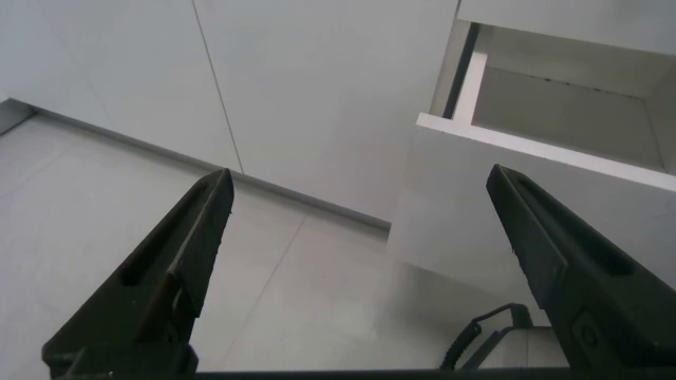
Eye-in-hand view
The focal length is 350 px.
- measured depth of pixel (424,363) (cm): 66.4
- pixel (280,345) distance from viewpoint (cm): 68.0
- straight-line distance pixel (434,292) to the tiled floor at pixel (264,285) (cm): 36.5
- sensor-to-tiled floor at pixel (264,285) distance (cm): 75.9
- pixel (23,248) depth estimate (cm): 80.9
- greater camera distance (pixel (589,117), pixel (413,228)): pixel (589,117)
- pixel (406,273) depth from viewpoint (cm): 76.6
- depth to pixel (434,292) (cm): 74.1
